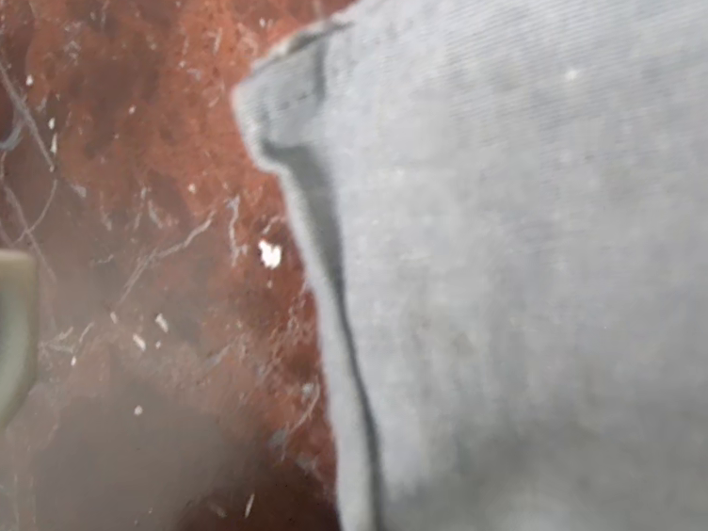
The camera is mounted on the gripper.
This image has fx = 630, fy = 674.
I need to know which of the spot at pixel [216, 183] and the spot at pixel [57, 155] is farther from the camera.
the spot at pixel [57, 155]

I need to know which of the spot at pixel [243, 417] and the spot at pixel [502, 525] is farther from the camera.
the spot at pixel [243, 417]

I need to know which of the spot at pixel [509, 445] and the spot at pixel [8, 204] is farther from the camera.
the spot at pixel [8, 204]

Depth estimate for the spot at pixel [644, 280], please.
approx. 0.082 metres

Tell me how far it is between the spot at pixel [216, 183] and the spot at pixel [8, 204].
approx. 0.095 metres

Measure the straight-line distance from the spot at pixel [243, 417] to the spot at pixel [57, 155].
approx. 0.090 metres

